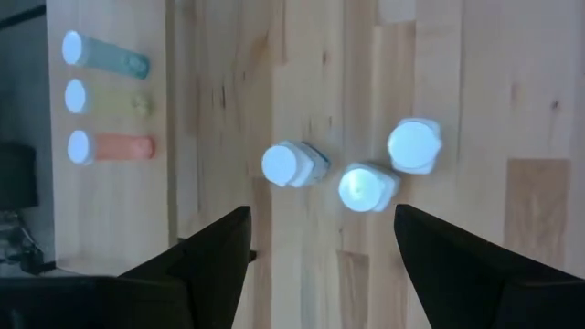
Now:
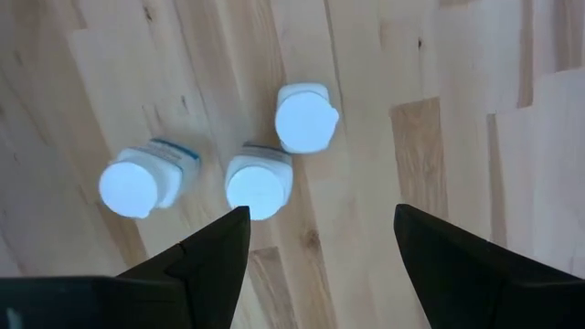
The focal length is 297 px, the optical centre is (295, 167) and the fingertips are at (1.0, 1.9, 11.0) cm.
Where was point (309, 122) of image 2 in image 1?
[414, 144]
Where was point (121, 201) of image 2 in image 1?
[272, 169]
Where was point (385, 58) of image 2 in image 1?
[512, 113]
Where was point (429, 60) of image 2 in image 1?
[563, 123]
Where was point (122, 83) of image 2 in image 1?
[295, 100]
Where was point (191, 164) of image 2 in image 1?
[322, 163]
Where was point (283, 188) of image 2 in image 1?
[382, 193]
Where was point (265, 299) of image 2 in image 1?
[346, 301]
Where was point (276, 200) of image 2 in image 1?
[371, 200]
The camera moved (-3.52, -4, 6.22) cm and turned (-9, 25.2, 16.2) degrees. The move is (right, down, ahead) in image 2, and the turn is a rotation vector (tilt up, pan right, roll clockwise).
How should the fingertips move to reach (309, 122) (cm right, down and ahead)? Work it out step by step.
Match in image 1: (414, 144)
Lens distortion: small
With the camera's turn undone = (414, 144) rotated by (9, -25.2, -16.2) degrees = (263, 86)
Shift in x = 263 - 309 = -46 px
Pixels from centre = 263 - 295 = -32 px
Depth = (focal length · move right - pixels from centre · move ahead) / shift = (297 · (-3.52) - (-32) · 6.22) / (-46) = (-1045.44 - (-199.04)) / (-46) = -846.4 / (-46) = 18.4 cm
Right of the camera = (x - centre x) · depth / focal length = (309 - 295) · 18.4 / 297 = 0.9 cm
Down from the camera = (y - centre y) · depth / focal length = (122 - 167) · 18.4 / 297 = -2.8 cm
Offset = (right, down, depth) - fingertips = (0.9, -2.8, 18.4) - (1.0, 1.9, 11.0) = (-0.1, -4.7, 7.4) cm
Between the fingers? no
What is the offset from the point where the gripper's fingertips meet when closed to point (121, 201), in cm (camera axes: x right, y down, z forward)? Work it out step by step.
Match in image 1: (272, 169)
Lens distortion: small
With the camera's turn undone = (272, 169) rotated by (9, -25.2, -16.2) degrees = (121, 147)
Shift in y = 147 - 201 = -54 px
Pixels from centre = 147 - 167 = -20 px
Depth = (focal length · move down - pixels from centre · move ahead) / shift = (297 · (-4) - (-20) · 6.22) / (-54) = (-1188 - (-124.4)) / (-54) = -1063.6 / (-54) = 19.7 cm
Right of the camera = (x - centre x) · depth / focal length = (121 - 295) · 19.7 / 297 = -11.5 cm
Down from the camera = (y - centre y) · depth / focal length = (201 - 167) · 19.7 / 297 = 2.3 cm
Offset = (right, down, depth) - fingertips = (-11.5, 2.3, 19.7) - (1.0, 1.9, 11.0) = (-12.5, 0.4, 8.7) cm
Between the fingers? no
